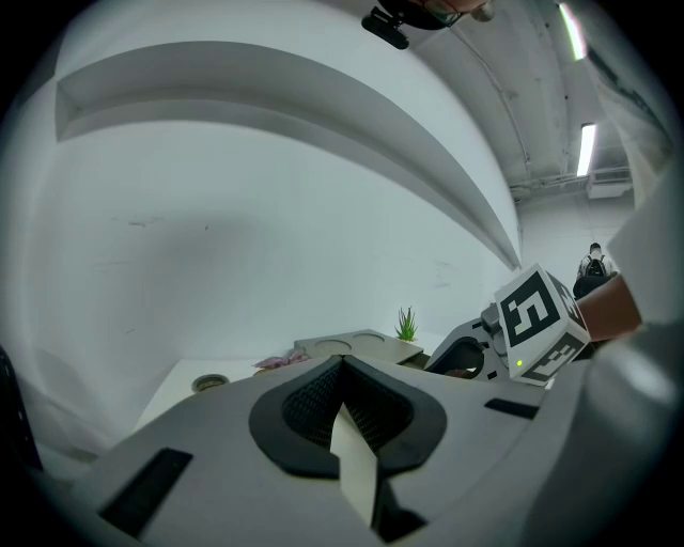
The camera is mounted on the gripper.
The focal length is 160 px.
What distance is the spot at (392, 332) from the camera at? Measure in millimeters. 542mm
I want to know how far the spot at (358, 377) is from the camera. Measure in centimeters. 8.4cm
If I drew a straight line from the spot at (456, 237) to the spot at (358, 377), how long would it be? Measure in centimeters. 102.5cm
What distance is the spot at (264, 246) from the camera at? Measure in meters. 0.342m
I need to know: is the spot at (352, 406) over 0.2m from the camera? No
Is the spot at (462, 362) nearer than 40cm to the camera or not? Yes
